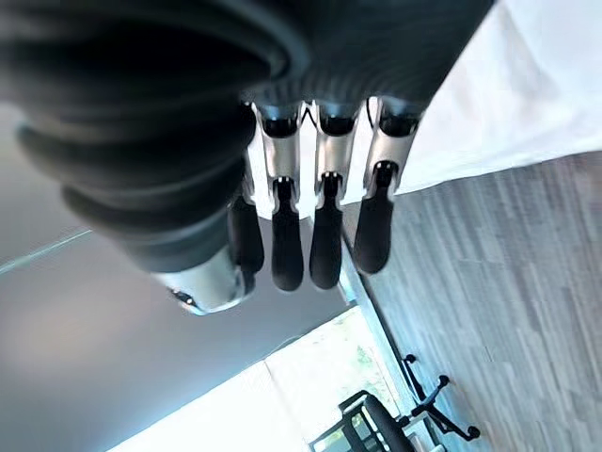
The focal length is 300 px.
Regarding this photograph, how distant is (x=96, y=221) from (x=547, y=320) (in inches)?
53.79

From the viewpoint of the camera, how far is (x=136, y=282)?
1812 mm

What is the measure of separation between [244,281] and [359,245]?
5.7 centimetres

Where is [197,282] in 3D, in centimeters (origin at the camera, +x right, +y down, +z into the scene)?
(-2.8, 1.3, 9.4)

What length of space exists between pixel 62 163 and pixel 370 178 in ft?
0.341

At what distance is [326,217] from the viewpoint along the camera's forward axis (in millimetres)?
141

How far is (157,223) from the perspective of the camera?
6.9 cm

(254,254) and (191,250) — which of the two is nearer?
(191,250)

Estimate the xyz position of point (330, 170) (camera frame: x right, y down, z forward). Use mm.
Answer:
(20, -31, 132)

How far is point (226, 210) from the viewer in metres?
0.078

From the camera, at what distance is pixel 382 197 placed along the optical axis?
0.127 meters

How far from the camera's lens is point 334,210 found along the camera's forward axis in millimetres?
139

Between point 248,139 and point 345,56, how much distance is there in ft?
0.094

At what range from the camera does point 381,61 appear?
0.071 meters

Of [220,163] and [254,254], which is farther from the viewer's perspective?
[254,254]

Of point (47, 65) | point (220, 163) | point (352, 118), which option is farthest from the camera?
point (352, 118)

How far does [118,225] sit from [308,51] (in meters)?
0.057

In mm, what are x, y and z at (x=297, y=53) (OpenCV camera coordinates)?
(2, -40, 63)

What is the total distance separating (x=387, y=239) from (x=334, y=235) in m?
0.025

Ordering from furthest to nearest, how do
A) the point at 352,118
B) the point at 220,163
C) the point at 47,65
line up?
the point at 352,118, the point at 220,163, the point at 47,65

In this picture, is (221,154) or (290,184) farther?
(290,184)

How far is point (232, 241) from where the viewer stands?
0.109 m

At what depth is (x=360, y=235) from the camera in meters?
0.140
